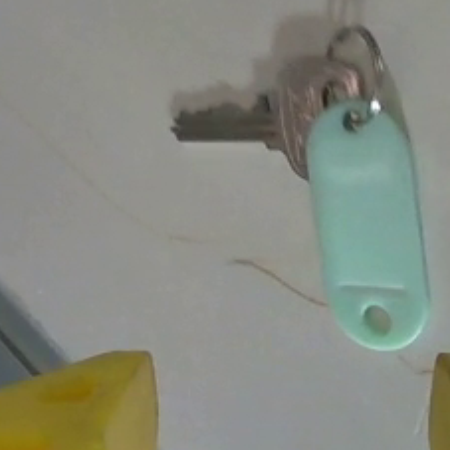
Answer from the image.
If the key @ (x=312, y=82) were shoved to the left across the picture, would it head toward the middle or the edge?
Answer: The middle
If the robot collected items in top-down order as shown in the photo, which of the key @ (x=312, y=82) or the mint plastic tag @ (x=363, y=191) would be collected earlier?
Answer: The key
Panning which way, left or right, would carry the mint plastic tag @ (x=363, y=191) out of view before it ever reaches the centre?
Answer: Left
